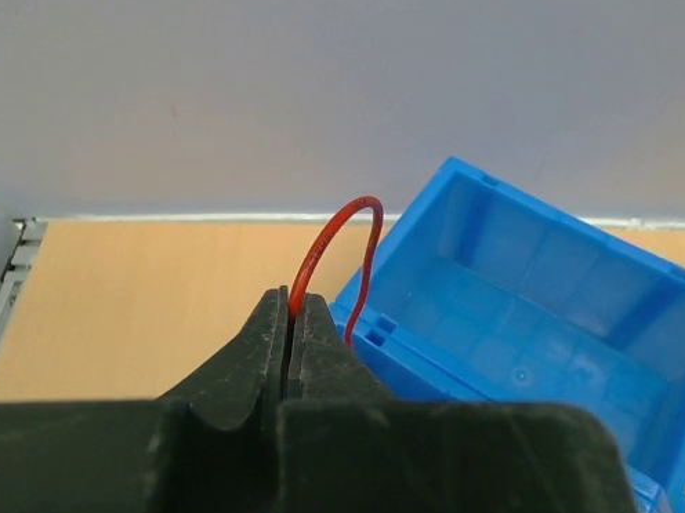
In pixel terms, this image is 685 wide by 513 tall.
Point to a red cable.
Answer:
(316, 250)

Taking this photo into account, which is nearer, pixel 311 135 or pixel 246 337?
pixel 246 337

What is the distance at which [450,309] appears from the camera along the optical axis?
17.94 inches

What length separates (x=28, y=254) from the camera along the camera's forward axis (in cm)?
51.0

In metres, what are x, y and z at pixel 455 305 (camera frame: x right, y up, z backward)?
(0.094, -0.041, -0.458)

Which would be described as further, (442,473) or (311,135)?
(311,135)

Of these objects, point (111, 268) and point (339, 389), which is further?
point (111, 268)

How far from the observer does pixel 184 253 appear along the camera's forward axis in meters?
0.497

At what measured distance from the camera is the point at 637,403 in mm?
415

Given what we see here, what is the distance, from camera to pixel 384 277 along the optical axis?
1.225 ft

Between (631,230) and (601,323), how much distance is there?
0.132 m

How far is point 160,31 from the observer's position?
35.4cm

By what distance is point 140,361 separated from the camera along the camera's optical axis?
17.28 inches

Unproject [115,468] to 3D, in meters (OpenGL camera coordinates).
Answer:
(-0.013, -0.013, -0.032)

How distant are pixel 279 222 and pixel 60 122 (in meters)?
0.207

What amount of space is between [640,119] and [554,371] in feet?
0.664

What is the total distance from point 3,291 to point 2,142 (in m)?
0.143

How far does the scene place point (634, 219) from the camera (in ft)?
1.687
